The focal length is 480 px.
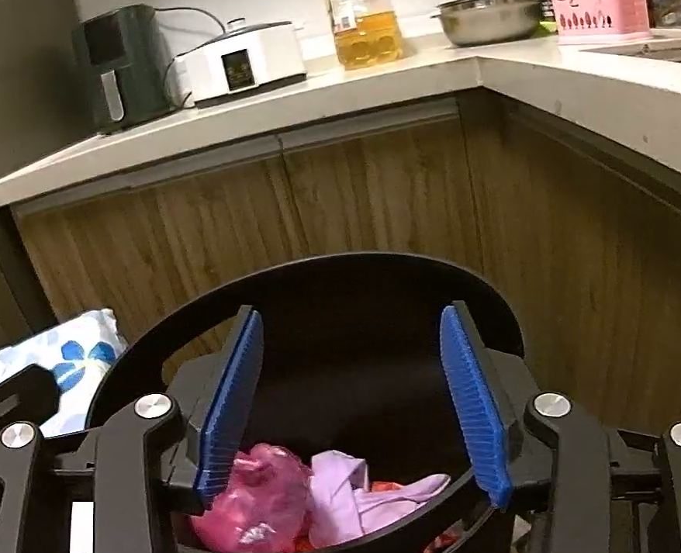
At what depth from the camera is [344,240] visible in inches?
31.43

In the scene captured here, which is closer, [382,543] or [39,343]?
[382,543]

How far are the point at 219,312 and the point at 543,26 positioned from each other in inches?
40.85

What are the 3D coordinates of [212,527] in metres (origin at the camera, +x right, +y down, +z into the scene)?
(-0.078, 0.157, 0.256)

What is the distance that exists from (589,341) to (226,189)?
59.3 cm

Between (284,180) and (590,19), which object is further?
(284,180)

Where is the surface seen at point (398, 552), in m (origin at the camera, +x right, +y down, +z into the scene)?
(0.019, 0.096, 0.142)

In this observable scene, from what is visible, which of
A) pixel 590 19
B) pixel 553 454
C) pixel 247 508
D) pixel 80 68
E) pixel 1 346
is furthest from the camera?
pixel 80 68

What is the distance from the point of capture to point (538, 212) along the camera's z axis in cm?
61.4

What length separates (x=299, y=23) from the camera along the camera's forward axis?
1.103m

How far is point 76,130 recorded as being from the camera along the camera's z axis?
109.0 centimetres

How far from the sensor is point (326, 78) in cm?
79.4

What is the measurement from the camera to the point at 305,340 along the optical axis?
340 millimetres

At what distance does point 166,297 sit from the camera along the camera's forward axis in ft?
2.850

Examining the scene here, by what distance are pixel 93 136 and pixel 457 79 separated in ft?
3.372

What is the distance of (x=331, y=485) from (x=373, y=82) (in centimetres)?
55.6

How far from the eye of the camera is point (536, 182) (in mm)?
591

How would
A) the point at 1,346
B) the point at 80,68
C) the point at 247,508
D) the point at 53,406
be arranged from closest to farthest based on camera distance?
the point at 53,406 < the point at 247,508 < the point at 1,346 < the point at 80,68

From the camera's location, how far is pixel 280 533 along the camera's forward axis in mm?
260

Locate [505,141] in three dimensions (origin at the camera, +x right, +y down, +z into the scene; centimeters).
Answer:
(25.8, -20.5, 68.5)

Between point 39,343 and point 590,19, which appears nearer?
point 39,343

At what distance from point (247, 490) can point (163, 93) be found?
1.040 m

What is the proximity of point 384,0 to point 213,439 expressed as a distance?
3.451 ft
